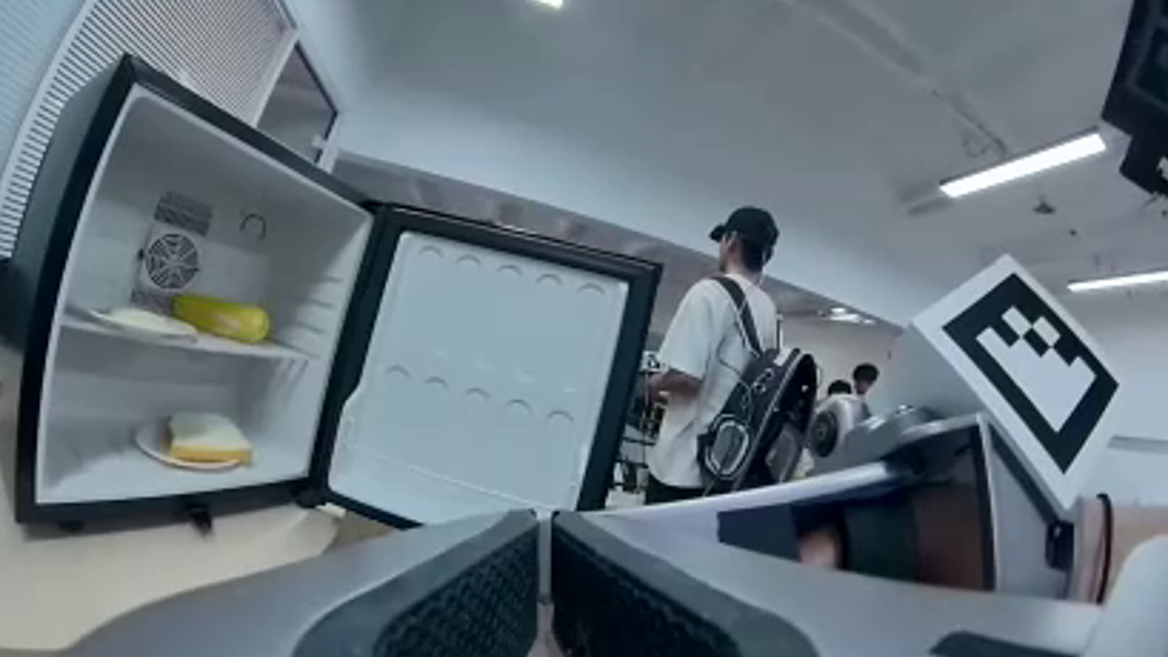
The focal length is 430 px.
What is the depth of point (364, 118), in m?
3.033
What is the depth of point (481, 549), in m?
0.086
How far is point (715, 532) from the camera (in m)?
0.085
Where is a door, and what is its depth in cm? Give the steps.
Location: (478, 387)
Edges: (339, 350), (623, 416)
Size in pixels = sqrt((623 - 339)^2 + (416 - 350)^2) = 292 px
Actual size ≈ 40.5 cm
Depth = focal length * actual size / size in pixels = 430 * 40.5 / 292 = 59.6 cm
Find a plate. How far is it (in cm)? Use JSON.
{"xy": [149, 324], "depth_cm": 38.2}
